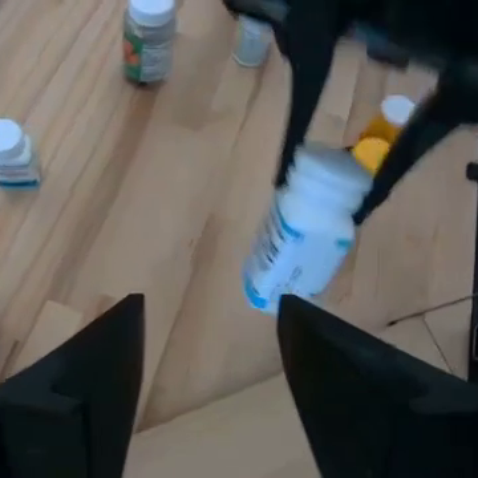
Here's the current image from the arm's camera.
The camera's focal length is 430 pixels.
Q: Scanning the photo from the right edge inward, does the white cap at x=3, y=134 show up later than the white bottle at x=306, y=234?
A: Yes
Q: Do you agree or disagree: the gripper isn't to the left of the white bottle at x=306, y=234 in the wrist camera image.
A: Disagree
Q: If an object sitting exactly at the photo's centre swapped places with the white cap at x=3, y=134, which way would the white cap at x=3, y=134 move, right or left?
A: Right
